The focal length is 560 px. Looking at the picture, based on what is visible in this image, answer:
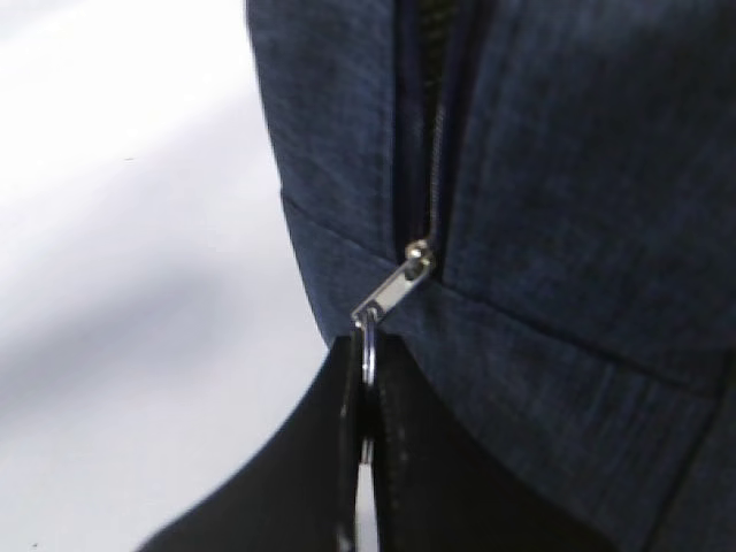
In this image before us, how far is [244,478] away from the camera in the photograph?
0.229ft

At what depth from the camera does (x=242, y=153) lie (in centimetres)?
32.6

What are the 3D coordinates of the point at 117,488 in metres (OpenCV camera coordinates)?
(-0.082, 0.076, 0.186)

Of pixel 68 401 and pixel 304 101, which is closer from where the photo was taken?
pixel 304 101

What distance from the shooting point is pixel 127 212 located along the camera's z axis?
296mm

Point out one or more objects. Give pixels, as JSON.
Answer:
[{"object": "zipper slider", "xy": [400, 285]}]

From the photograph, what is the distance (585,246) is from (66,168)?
32.7 centimetres

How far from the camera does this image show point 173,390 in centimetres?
21.1

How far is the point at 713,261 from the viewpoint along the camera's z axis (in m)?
0.08

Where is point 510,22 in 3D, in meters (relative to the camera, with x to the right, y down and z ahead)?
(0.019, -0.031, 0.076)

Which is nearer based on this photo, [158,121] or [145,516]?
[145,516]

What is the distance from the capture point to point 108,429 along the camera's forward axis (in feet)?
0.66

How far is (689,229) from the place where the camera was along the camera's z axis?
0.259 feet

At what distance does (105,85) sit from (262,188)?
197mm

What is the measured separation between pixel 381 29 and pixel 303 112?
0.100 feet

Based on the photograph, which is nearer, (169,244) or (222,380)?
(222,380)

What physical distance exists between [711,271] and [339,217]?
0.08 m

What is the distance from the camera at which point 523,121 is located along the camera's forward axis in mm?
83
